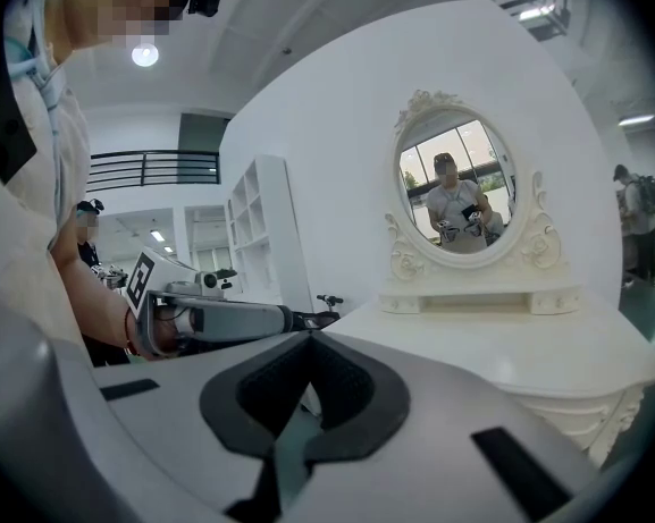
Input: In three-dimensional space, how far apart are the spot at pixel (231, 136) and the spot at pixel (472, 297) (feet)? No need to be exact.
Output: approximately 12 feet
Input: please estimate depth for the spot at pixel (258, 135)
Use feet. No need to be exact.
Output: approximately 5 feet
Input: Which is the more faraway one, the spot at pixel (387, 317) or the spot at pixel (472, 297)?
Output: the spot at pixel (387, 317)
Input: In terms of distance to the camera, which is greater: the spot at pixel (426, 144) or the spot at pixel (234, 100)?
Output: the spot at pixel (234, 100)
